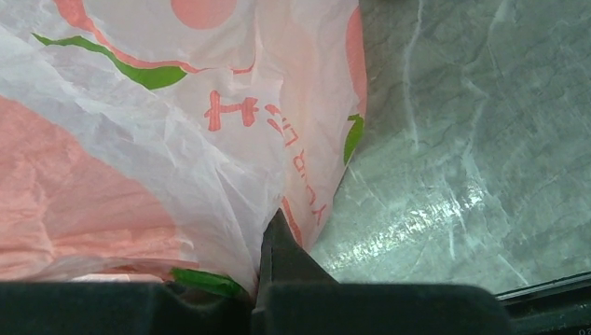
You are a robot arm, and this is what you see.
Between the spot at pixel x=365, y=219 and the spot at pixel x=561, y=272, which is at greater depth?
the spot at pixel x=365, y=219

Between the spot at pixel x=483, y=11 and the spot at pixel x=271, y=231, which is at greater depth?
the spot at pixel x=483, y=11

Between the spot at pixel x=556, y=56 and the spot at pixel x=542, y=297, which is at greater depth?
the spot at pixel x=542, y=297

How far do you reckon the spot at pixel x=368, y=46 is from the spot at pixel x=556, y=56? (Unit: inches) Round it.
3 in

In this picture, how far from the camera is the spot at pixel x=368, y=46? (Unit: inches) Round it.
7 in

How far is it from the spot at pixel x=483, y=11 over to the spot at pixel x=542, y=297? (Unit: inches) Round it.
5 in

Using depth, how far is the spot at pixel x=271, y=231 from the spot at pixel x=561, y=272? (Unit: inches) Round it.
5 in

